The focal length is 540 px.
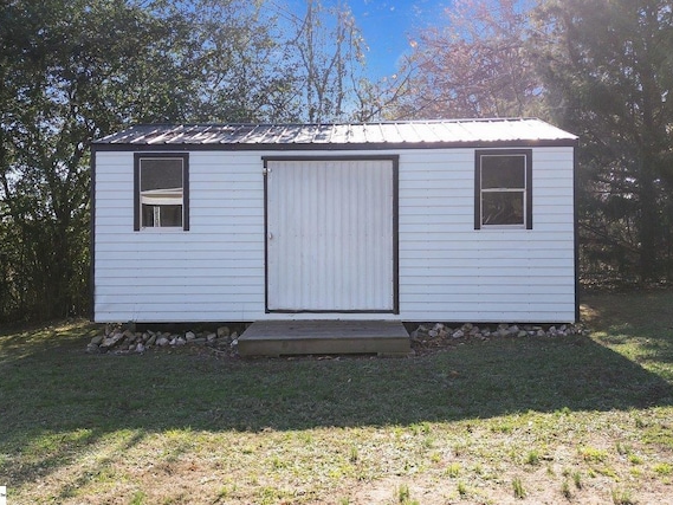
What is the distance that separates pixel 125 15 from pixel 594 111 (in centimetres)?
916

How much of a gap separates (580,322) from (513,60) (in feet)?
31.6

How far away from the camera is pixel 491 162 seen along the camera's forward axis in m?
6.70

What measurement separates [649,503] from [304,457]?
1.75 metres

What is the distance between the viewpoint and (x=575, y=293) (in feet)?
21.8

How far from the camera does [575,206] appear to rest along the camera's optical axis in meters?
6.65

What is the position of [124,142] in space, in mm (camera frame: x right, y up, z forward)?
(-2626, 1364, 6612)

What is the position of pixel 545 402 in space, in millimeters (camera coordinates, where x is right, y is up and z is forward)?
(1570, -1127, 4062)

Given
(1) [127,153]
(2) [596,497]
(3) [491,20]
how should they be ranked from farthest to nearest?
(3) [491,20]
(1) [127,153]
(2) [596,497]

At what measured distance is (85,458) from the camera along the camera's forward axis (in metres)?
3.12

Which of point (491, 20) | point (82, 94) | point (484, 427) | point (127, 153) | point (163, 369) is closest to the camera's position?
point (484, 427)

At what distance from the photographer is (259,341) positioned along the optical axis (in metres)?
5.72

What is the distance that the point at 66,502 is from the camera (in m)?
2.59

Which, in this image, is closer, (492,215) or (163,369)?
(163,369)

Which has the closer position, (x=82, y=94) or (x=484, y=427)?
(x=484, y=427)

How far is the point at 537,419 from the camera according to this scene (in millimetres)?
3699

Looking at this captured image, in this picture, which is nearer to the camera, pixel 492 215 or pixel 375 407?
pixel 375 407

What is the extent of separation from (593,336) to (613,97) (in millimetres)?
5859

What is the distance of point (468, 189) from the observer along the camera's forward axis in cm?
666

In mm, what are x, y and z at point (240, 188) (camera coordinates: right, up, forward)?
(-1207, 804, 6740)

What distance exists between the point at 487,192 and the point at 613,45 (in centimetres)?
606

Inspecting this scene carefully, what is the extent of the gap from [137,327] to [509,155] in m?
5.17

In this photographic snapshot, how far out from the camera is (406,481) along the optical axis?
9.16ft
